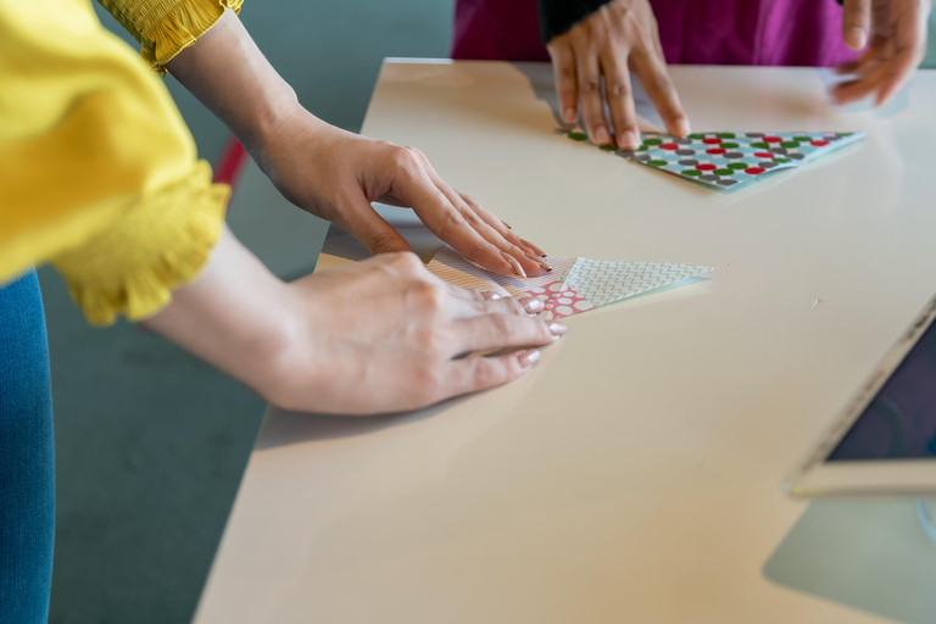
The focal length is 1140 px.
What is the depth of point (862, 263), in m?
0.825
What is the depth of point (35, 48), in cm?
53.1
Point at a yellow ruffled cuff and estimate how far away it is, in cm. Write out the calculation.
Position in the image: (148, 250)
Opposite edges: (79, 305), (228, 187)
Size in the image = √((228 − 79)² + (305 − 187)²) = 190 px
Real size ≈ 9.5 cm
Depth = focal length × real size ÷ size in the image = 1140 × 9.5 ÷ 190 = 57.0 cm
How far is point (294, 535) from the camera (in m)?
0.609
